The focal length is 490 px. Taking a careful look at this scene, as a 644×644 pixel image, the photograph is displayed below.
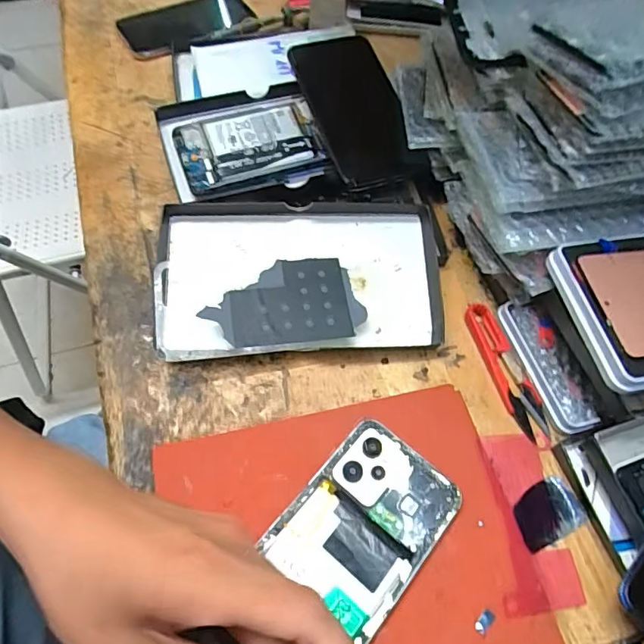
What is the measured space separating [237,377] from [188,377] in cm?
3.4

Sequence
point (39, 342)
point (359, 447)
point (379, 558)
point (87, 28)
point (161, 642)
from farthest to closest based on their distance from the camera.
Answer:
point (39, 342), point (87, 28), point (359, 447), point (379, 558), point (161, 642)

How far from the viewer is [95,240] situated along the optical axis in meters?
0.384

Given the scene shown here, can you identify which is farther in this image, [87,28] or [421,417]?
[87,28]

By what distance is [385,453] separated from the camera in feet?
0.989

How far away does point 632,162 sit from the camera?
0.916 feet

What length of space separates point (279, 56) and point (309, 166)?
0.155 metres

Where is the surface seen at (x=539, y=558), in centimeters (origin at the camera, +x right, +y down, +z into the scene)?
(12.7, 13.9, 28.8)

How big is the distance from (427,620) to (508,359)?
172 mm

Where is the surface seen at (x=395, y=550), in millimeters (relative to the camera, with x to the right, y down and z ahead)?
(41, 128, 276)

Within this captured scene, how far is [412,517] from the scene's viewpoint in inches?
11.26

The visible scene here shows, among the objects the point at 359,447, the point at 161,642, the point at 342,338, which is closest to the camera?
the point at 161,642

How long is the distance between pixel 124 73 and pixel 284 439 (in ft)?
1.306

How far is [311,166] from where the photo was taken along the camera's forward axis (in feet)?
1.292

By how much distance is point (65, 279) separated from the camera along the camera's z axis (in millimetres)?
715

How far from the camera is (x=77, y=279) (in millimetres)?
724

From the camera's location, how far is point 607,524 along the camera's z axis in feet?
0.978

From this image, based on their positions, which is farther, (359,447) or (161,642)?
(359,447)

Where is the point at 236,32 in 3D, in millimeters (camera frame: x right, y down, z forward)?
(-87, -292, 497)

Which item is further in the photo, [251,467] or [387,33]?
[387,33]

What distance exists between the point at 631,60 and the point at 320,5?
35.8cm

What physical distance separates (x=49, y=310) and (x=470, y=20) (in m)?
1.071

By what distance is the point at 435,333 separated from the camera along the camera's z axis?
355 millimetres
